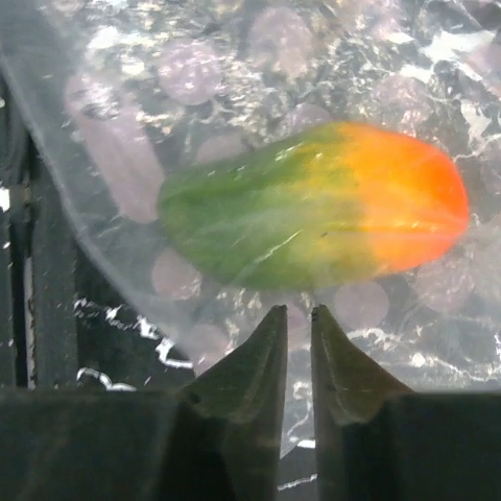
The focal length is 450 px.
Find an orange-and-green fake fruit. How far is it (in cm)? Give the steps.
Pixel: (331, 209)
Endpoints: (172, 245), (458, 173)
Size in the image = √((458 − 172)² + (245 − 173)²) = 295 px
Real size ≈ 11.1 cm
Distance = focal length × real size ÷ size in the image = 450 × 11.1 ÷ 295 = 16.9 cm
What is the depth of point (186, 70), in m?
0.208
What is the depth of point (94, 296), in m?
0.234
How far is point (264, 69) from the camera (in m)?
0.204
